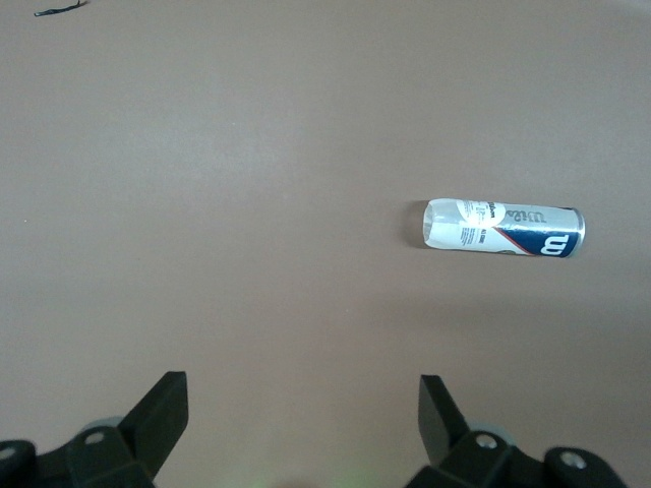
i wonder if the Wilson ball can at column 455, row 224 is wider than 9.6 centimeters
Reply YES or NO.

NO.

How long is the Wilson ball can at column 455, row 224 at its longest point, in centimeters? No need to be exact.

Somewhere around 23 centimeters.

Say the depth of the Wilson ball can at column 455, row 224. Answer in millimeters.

Estimated at 557 millimeters.

